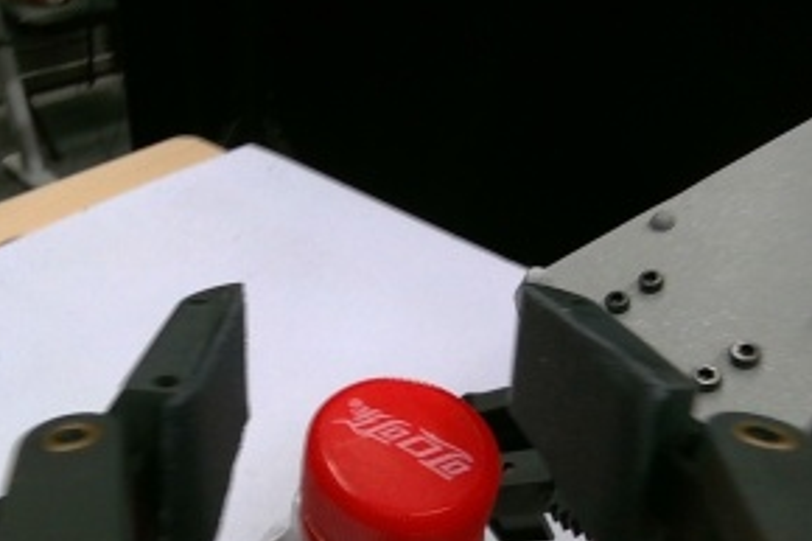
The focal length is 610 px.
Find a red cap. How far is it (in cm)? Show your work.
Pixel: (401, 449)
Opposite edges: (304, 478), (492, 509)
Apparent size = √((492 − 304)² + (509 − 478)²) = 191 px
Actual size ≈ 3.2 cm
Distance from the camera = focal length × actual size ÷ apparent size = 610 × 3.2 ÷ 191 = 10.2 cm
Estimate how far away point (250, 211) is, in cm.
52.9
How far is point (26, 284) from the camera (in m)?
0.43
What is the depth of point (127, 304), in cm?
42.7
